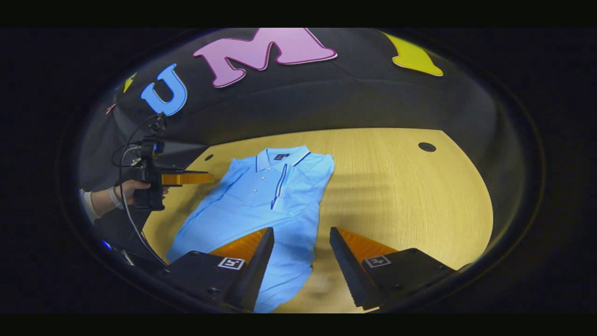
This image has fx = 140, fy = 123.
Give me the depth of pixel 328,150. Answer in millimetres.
That's 414 millimetres.
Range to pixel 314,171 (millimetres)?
It's roughly 354 millimetres from the lens.
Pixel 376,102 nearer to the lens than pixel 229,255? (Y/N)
N.
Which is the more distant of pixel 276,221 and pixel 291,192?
Pixel 291,192 is deeper.
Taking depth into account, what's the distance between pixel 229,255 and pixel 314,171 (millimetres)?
303 millimetres or so.
